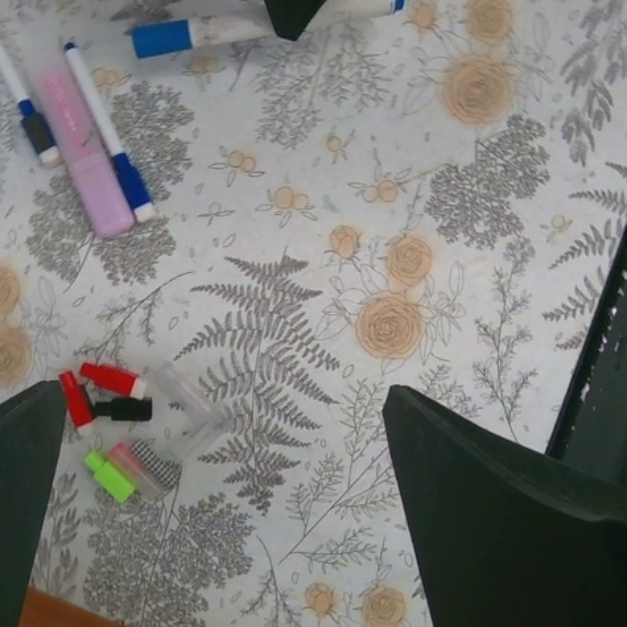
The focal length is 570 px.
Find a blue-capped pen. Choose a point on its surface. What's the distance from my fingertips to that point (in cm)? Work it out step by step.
Where the fingertips would meet: pixel (226, 394), depth ≈ 14.9 cm
Blue-capped pen: pixel (136, 194), depth ≈ 32.8 cm
Ahead = object depth - fingertip depth = 32.8 - 14.9 = 17.9 cm
Right of the fingertips ≈ -5.5 cm
Down from the fingertips ≈ -9.3 cm
Total distance = sqrt(ahead^2 + right^2 + down^2) = sqrt(17.9^2 + (-5.5)^2 + (-9.3)^2) = 20.9 cm
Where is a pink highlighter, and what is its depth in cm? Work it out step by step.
Position in the image: (90, 170)
Edge pixels: (47, 71), (118, 235)
Span in pixels = sqrt((118 - 47)^2 + (235 - 71)^2) = 179 px
Physical span ≈ 10.3 cm
Depth = focal length * physical span / span in pixels = 570 * 10.3 / 179 = 32.8 cm
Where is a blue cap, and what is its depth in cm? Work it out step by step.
Position in the image: (156, 38)
Edge pixels: (134, 43), (188, 33)
Span in pixels = sqrt((188 - 134)^2 + (43 - 33)^2) = 55 px
Physical span ≈ 2.9 cm
Depth = focal length * physical span / span in pixels = 570 * 2.9 / 55 = 30.1 cm
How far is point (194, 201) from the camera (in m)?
0.340
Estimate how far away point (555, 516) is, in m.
0.072
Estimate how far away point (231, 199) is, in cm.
33.9
